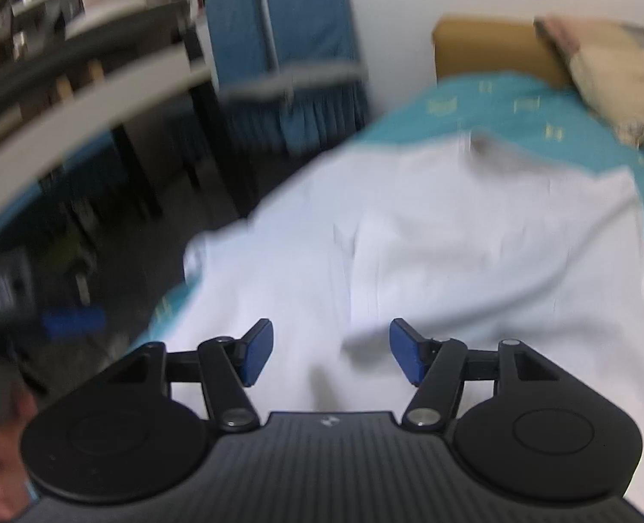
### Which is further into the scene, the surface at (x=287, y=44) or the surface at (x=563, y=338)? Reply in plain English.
The surface at (x=287, y=44) is more distant.

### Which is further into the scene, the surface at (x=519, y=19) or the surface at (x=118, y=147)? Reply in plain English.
The surface at (x=118, y=147) is more distant.

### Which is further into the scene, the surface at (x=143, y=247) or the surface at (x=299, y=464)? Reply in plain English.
The surface at (x=143, y=247) is more distant.

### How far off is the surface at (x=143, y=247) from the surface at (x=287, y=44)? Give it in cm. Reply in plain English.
Best guess: 103.6 centimeters.

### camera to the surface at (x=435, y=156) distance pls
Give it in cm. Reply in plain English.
36.2 centimeters, roughly.

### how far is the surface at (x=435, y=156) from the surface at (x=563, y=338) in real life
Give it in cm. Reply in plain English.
Just about 27.0 centimeters.

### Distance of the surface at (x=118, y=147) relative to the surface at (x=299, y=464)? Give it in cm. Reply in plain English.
I get 146.9 centimeters.

